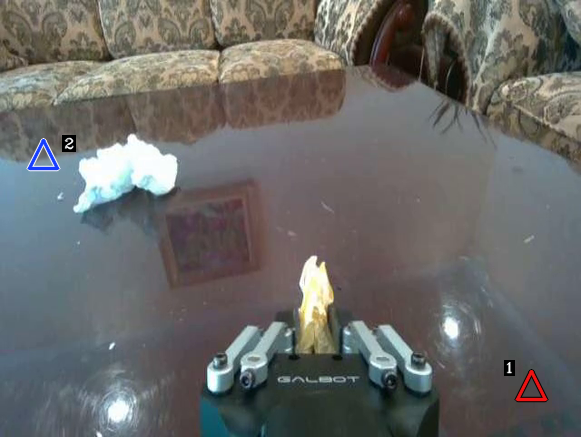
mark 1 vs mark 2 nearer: Mark 1.
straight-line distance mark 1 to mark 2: 0.664 meters.
